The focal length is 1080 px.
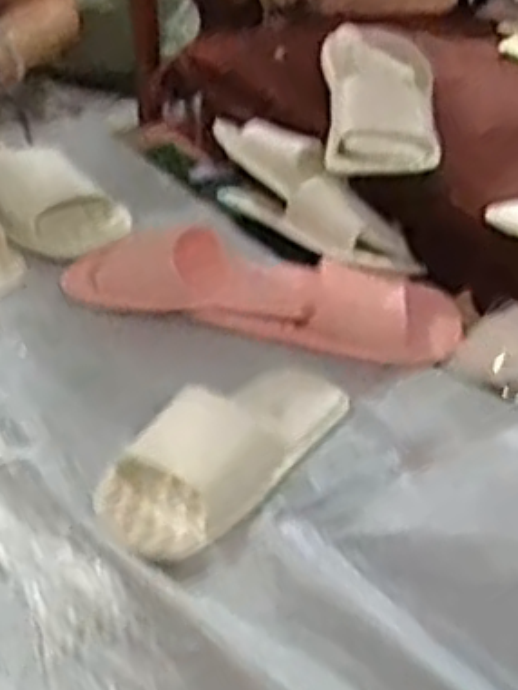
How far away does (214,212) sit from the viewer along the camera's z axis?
106.5 cm

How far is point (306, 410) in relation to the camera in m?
0.822

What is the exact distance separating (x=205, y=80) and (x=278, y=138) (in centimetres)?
19.2

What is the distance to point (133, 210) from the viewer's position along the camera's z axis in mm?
1054

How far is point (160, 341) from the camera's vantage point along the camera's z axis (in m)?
0.886

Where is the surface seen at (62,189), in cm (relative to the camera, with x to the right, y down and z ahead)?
(-18.0, -14.2, 100.6)

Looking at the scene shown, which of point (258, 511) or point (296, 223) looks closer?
point (258, 511)

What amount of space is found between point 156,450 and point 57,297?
0.836 ft

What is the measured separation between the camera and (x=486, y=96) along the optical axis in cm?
111.4

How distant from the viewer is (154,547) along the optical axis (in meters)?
0.690

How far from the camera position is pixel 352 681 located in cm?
60.4

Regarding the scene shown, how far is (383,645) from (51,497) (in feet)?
0.786

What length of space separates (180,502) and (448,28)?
789mm

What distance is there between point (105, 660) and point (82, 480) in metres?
0.148

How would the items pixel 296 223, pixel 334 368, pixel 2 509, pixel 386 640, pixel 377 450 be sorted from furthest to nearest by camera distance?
1. pixel 296 223
2. pixel 334 368
3. pixel 377 450
4. pixel 2 509
5. pixel 386 640

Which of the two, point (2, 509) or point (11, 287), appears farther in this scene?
point (11, 287)

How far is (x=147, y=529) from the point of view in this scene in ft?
2.303

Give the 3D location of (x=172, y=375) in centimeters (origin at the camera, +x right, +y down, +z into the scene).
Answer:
(-6.8, 2.5, 85.0)

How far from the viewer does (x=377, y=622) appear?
0.640 metres

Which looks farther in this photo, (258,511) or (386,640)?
(258,511)

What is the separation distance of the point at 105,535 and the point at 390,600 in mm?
187

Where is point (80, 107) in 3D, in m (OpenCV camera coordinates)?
(-0.423, -0.560, 2.622)

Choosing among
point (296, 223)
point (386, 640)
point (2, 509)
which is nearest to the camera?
point (386, 640)
